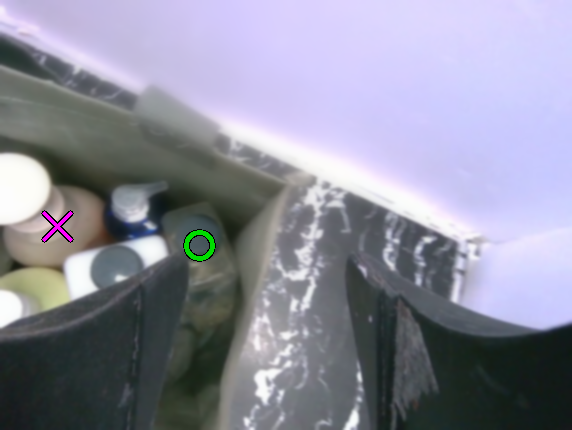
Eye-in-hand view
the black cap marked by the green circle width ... 3.6 centimetres
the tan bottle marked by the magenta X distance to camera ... 26.9 centimetres
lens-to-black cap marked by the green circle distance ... 27.9 centimetres
